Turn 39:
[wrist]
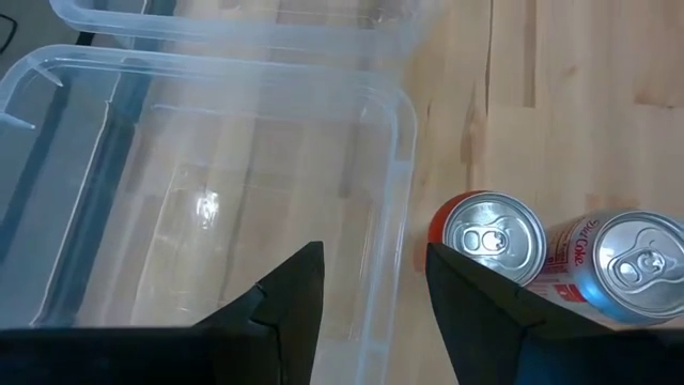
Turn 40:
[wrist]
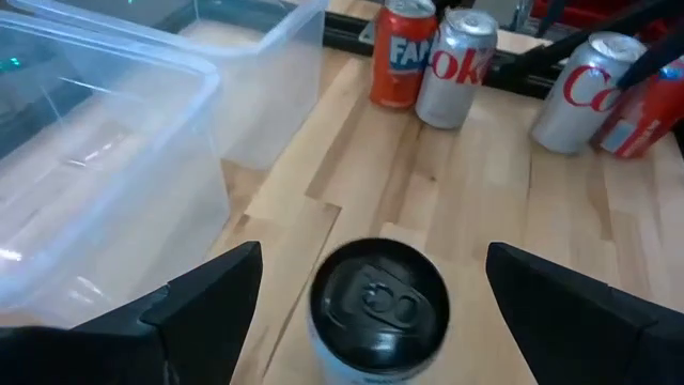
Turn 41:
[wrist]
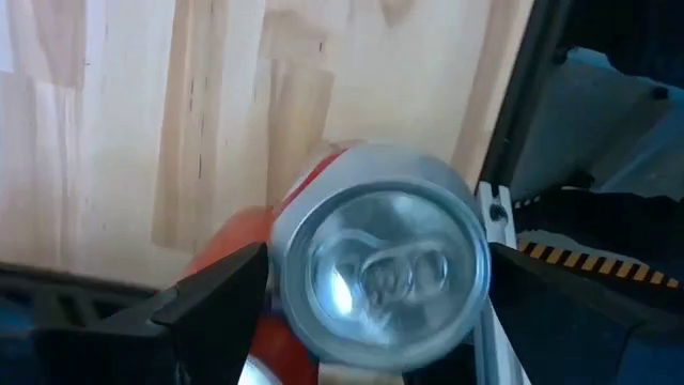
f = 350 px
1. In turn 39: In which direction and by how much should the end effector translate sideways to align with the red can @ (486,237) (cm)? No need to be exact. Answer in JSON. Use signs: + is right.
{"right_cm": 7}
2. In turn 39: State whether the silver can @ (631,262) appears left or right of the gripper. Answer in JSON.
{"result": "right"}
